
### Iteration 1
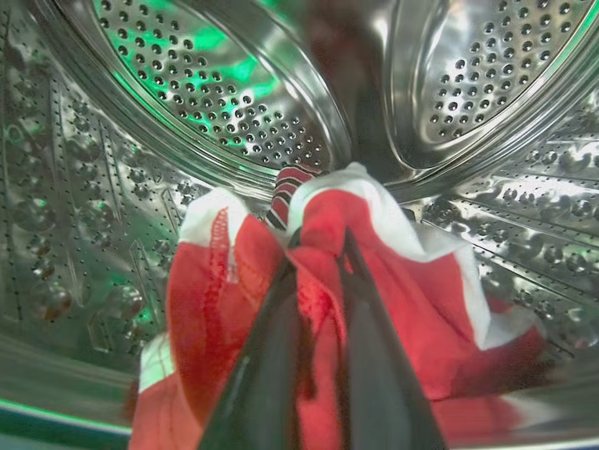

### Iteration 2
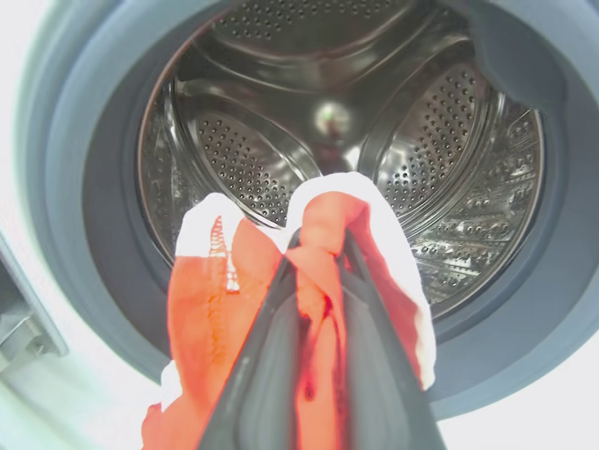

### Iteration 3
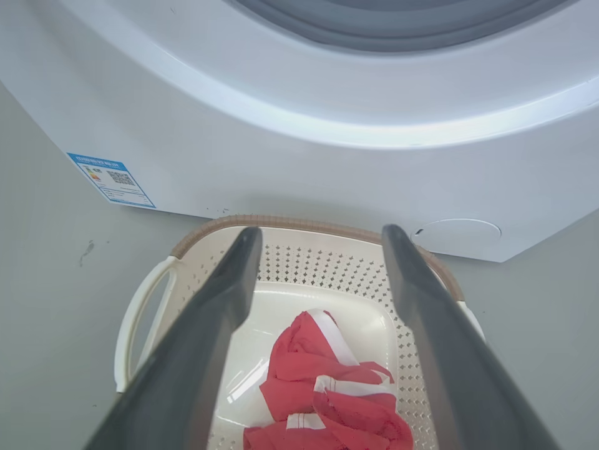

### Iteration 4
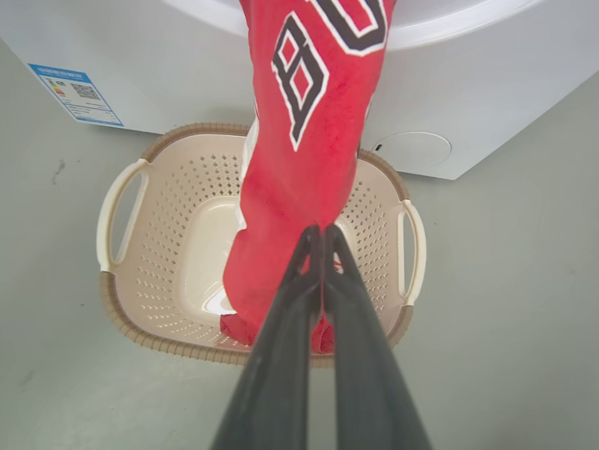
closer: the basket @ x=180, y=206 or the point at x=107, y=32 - The point at x=107, y=32.
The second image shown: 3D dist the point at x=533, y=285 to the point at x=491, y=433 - 14.3 centimeters.
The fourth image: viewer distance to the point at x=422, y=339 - 44.5 centimeters.
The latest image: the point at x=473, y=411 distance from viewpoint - 41.6 centimeters.
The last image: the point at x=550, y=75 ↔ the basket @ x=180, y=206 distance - 46.3 centimeters.
